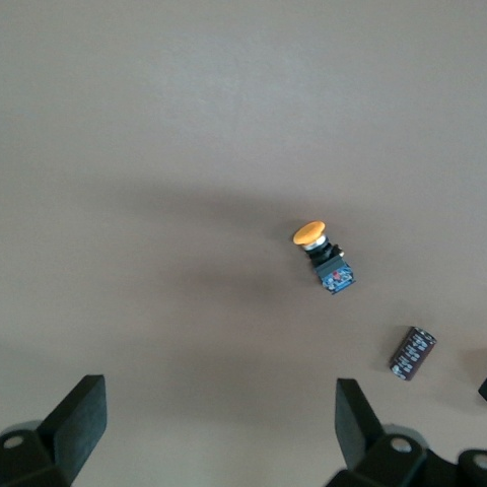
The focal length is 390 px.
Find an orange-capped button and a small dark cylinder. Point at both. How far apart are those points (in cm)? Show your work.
Orange-capped button: pixel (322, 252), depth ≈ 43.6 cm
Small dark cylinder: pixel (411, 352), depth ≈ 47.3 cm
Offset across the image ≈ 16.8 cm
Depth offset = 47.3 − 43.6 = 3.7 cm
Distance = √(offset across the image² + depth offset²) = √(16.8² + 3.7²) = 17.2 cm
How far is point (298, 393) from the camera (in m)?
0.511
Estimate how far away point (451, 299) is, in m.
0.479
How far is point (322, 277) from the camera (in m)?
0.442
